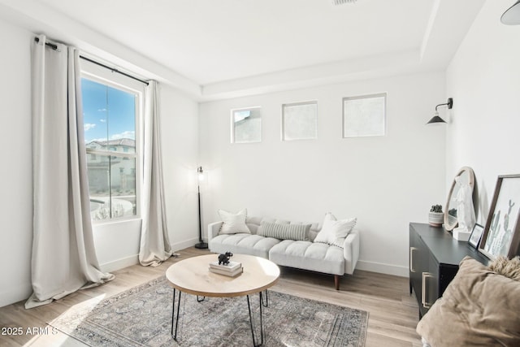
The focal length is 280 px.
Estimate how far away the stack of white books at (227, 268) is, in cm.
238.5
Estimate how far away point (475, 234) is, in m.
2.10
